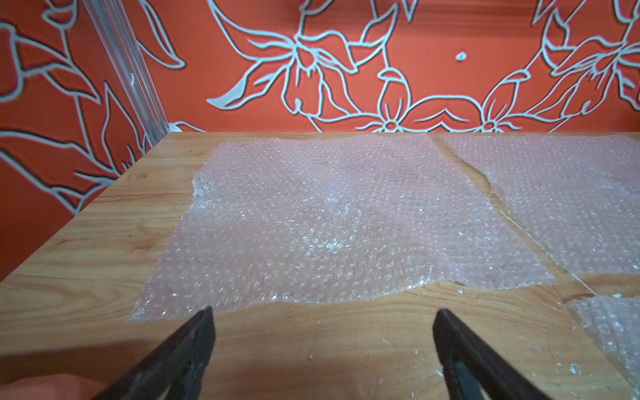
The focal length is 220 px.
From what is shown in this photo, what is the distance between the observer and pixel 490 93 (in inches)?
19.28

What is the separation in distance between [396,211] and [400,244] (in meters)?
0.05

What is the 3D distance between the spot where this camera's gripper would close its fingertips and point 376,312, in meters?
0.12

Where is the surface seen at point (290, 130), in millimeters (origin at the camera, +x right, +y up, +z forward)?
(-69, 131, 490)

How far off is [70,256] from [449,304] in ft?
1.24

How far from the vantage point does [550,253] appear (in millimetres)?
240

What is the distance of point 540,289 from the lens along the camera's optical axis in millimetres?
209

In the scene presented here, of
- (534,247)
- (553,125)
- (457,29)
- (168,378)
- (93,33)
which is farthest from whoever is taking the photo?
(553,125)

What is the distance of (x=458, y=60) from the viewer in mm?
443

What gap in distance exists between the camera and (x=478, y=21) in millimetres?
409

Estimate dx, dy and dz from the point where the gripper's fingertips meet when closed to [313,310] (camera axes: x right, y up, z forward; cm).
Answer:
(-0.8, -4.3, 9.8)

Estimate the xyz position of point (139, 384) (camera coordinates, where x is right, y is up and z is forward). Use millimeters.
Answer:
(-50, -48, 61)

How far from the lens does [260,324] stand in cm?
18.4

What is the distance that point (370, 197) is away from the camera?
30.8cm

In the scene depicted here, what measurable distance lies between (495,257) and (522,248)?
3.9 cm

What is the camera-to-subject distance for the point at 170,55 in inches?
15.87

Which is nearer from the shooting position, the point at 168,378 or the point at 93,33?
the point at 168,378

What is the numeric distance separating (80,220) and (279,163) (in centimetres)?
26.0

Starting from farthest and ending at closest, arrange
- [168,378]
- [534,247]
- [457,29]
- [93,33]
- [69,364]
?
[457,29]
[93,33]
[534,247]
[69,364]
[168,378]

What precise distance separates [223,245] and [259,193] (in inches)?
3.53

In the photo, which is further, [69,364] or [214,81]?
[214,81]

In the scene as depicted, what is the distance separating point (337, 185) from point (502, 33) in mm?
431

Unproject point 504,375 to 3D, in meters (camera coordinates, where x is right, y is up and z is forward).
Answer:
(0.051, -0.048, 0.063)

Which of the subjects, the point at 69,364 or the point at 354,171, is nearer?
the point at 69,364

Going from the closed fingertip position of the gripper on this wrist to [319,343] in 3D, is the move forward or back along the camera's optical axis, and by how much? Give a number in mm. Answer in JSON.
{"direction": "forward", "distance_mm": 79}

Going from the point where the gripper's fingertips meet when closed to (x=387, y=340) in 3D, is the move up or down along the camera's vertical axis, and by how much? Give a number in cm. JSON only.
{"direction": "down", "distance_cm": 5.7}

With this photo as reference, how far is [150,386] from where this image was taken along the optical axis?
0.06 m
